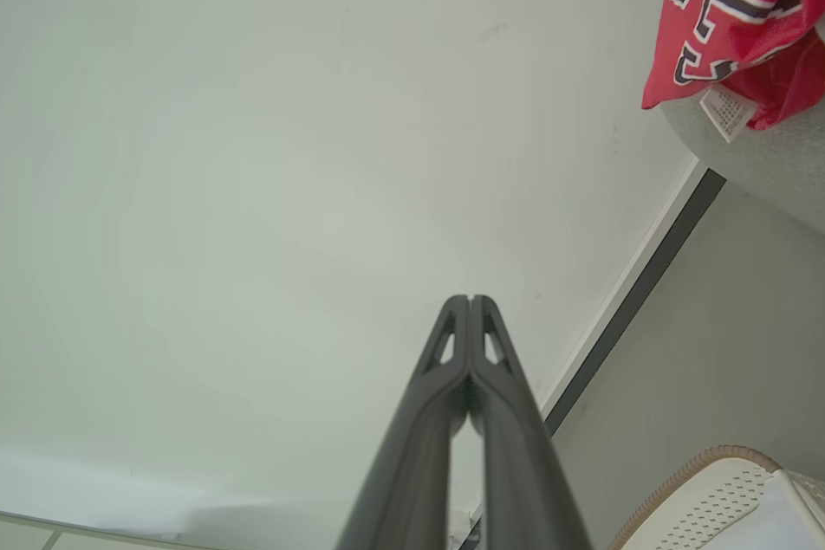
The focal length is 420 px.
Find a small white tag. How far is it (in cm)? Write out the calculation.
Pixel: (726, 112)
Opposite edges: (704, 92), (744, 126)
Size in the image = √((744 - 704)² + (126 - 92)²) = 52 px
Actual size ≈ 2.6 cm
Distance = focal length · actual size / size in the image = 420 · 2.6 / 52 = 21.0 cm
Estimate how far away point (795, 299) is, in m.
0.52
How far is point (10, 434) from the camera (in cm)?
79.1
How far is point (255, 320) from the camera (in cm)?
71.6
